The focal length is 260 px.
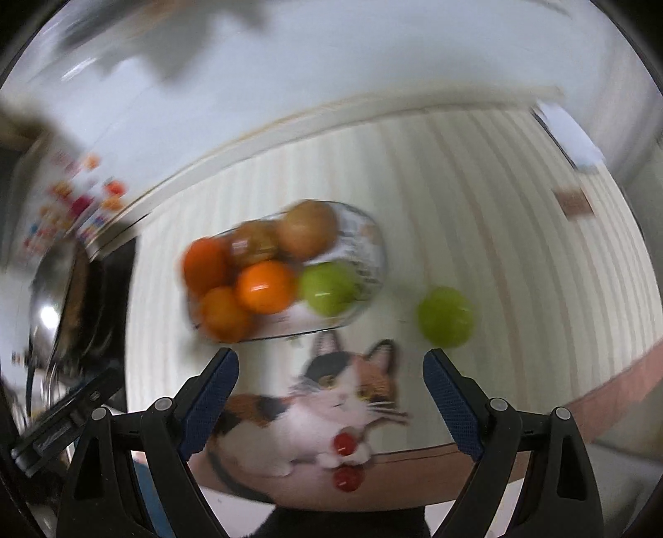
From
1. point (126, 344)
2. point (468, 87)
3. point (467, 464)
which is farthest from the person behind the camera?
point (126, 344)

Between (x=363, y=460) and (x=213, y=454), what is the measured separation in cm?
21.3

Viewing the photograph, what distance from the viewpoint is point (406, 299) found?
272mm

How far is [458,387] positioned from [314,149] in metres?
0.41

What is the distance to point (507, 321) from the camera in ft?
0.76

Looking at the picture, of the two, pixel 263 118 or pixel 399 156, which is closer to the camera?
pixel 399 156

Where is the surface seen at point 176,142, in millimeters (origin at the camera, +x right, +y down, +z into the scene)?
(-280, -255, 357)

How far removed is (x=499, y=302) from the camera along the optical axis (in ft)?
0.79

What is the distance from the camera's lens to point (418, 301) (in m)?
0.27

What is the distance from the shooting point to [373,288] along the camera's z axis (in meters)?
0.26

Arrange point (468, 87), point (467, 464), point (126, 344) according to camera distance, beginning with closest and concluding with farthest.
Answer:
point (467, 464) < point (468, 87) < point (126, 344)

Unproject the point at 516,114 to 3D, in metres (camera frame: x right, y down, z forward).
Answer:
(0.347, -0.308, 0.299)

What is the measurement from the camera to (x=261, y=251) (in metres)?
0.28

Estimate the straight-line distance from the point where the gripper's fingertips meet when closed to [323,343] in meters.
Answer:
0.16

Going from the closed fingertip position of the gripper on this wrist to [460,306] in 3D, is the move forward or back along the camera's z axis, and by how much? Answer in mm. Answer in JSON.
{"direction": "forward", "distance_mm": 81}

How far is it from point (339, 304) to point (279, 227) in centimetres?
10.9

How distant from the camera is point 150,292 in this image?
0.40 m

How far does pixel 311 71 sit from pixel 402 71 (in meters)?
0.14

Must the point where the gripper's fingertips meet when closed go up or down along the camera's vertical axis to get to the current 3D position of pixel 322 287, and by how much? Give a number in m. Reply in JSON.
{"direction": "up", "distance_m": 0.031}

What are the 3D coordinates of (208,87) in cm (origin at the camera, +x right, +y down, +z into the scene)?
(-18.5, -29.7, 27.5)

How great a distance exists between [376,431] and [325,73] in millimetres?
480

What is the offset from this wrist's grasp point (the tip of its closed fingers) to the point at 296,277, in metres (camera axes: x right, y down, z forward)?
(-0.035, -0.040, 0.141)

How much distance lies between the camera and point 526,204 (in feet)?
0.85

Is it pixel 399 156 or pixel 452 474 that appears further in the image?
pixel 399 156

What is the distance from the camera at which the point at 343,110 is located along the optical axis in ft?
1.16

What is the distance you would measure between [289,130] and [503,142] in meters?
0.36

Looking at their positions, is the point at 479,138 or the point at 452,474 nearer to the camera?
the point at 452,474
